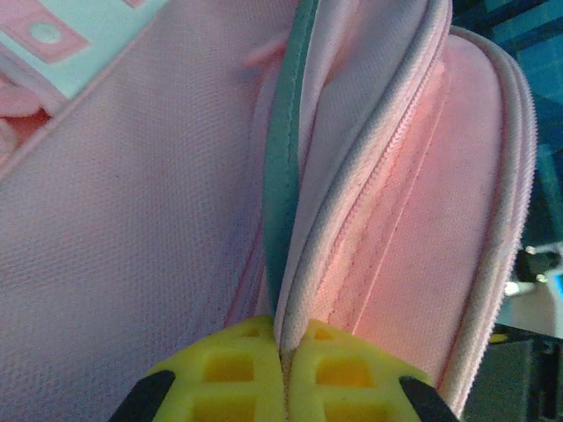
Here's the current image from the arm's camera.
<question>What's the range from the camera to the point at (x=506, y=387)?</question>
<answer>192 millimetres or so.</answer>
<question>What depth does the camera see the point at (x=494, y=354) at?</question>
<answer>196 millimetres, roughly.</answer>
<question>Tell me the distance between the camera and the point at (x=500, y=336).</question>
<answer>Estimated at 203 millimetres.</answer>
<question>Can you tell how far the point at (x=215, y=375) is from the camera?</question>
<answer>The point at (x=215, y=375) sits about 69 millimetres away.</answer>
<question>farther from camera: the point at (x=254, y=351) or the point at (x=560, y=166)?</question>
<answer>The point at (x=560, y=166), it's more distant.</answer>
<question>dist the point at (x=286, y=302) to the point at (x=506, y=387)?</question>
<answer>Just about 187 millimetres.</answer>
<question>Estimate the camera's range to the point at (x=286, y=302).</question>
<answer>Close to 79 millimetres.</answer>
